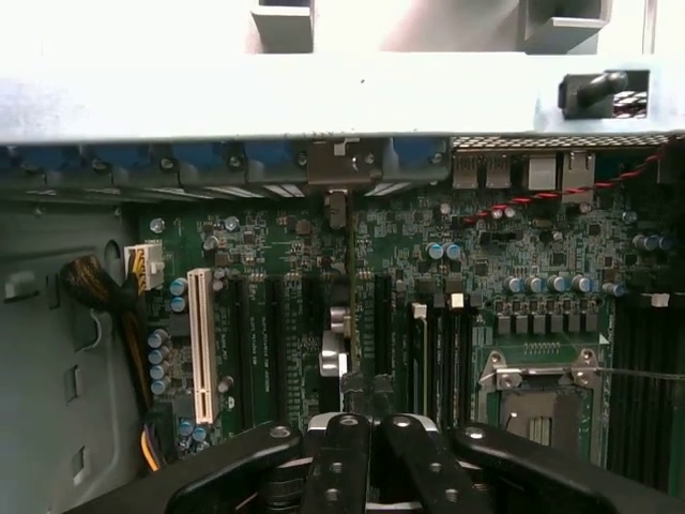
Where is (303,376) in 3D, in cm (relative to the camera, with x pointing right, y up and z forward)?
(-2.2, -6.7, 24.7)

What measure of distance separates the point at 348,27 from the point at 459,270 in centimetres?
15.5

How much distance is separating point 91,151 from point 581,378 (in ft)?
0.886

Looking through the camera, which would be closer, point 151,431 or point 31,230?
point 31,230

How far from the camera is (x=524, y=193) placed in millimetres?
230

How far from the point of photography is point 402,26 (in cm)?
24.3

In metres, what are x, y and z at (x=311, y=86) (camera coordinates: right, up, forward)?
(-0.006, 0.036, 0.086)

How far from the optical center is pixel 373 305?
244 mm

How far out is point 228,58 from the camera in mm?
85

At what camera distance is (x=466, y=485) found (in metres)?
0.078

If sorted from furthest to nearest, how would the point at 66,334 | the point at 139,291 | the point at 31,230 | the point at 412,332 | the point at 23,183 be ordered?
1. the point at 412,332
2. the point at 139,291
3. the point at 66,334
4. the point at 31,230
5. the point at 23,183

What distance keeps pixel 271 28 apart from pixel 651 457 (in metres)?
0.336

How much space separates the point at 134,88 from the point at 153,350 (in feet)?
0.608

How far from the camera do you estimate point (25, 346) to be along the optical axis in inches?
6.11

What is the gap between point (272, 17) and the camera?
0.680 feet

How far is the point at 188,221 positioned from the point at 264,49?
10.8 centimetres

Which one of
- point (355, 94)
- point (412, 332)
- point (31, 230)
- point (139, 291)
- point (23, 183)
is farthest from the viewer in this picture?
point (412, 332)

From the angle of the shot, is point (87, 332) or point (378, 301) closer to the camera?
point (87, 332)

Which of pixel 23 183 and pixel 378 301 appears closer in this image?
pixel 23 183

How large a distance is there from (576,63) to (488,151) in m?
0.123

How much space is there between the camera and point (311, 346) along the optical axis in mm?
245

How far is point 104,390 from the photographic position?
209 mm

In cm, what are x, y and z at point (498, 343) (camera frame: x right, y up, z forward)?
(9.3, -4.8, 24.8)
